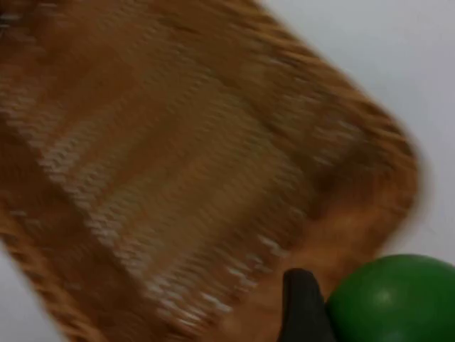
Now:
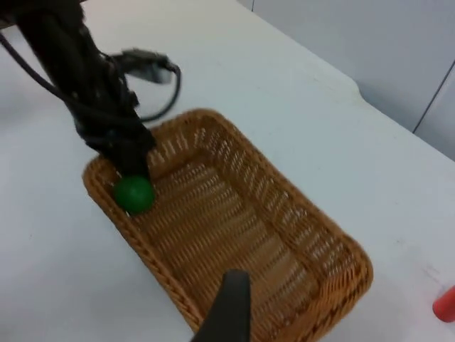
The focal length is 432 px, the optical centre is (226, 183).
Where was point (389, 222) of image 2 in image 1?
out of view
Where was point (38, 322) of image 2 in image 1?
[17, 308]
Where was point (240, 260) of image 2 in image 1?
[264, 232]
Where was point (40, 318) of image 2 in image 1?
[18, 304]
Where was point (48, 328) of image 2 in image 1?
[29, 317]
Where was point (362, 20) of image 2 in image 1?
out of view
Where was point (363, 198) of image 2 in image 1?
[443, 132]
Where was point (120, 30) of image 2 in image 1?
out of view
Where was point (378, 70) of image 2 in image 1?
out of view
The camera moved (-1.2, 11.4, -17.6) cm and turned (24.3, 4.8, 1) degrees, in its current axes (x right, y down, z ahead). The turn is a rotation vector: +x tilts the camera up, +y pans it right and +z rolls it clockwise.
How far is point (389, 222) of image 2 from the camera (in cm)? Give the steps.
In image 1: out of view, so can't triangulate
Depth by eye ≈ 59.4 cm
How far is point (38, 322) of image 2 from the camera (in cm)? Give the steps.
In image 1: (17, 308)
Lens distortion: small
Corrected for the turn = (17, 308) rotated by (-24.3, -4.8, -1) degrees = (-91, 573)
Parallax in y = 573 − 322 = 251 px
Pixels from centre = 573 − 183 = 390 px
Depth = (focal length × move down − pixels from centre × move ahead) ÷ parallax = (432 × 11.4 − 390 × (-17.6)) ÷ 251 = (4924.8 − (-6864)) ÷ 251 = 11788.8 ÷ 251 = 47.0 cm
